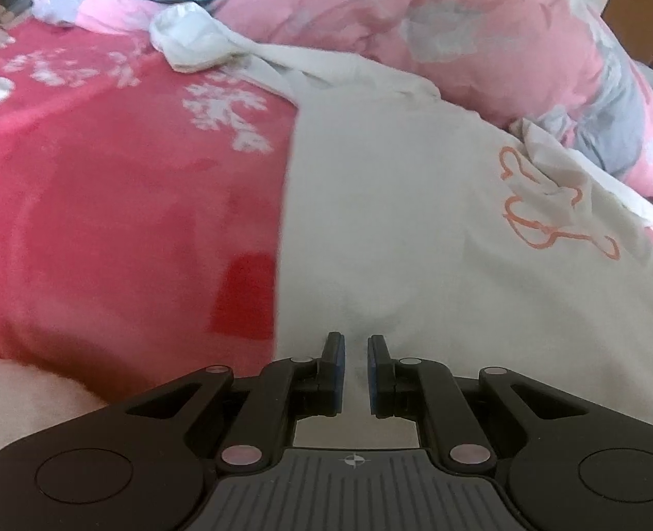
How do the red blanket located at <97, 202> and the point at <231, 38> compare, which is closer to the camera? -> the red blanket located at <97, 202>
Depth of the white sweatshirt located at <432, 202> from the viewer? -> 253 mm
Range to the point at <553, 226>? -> 295 mm
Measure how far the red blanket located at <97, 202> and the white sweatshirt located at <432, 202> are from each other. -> 207 mm
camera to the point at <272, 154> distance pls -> 241 mm
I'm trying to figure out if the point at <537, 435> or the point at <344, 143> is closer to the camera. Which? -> the point at <537, 435>
